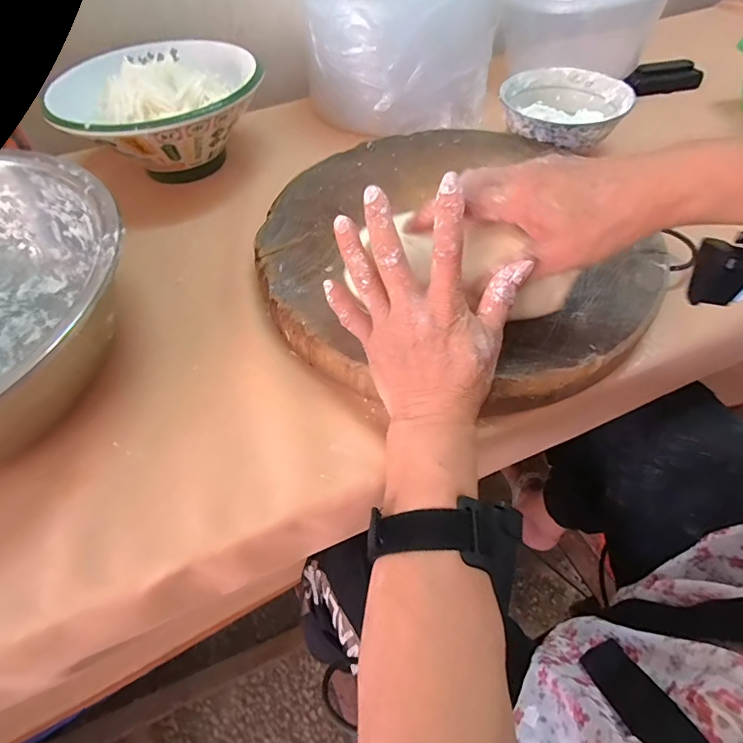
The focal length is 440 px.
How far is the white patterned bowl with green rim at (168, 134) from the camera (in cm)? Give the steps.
Opposite edges: (40, 104), (249, 104)
Real size ≈ 25.2 cm
Size in pixels = 249 - 40 = 209 px
Depth = focal length × real size / size in pixels = 440 × 25.2 / 209 = 53.1 cm
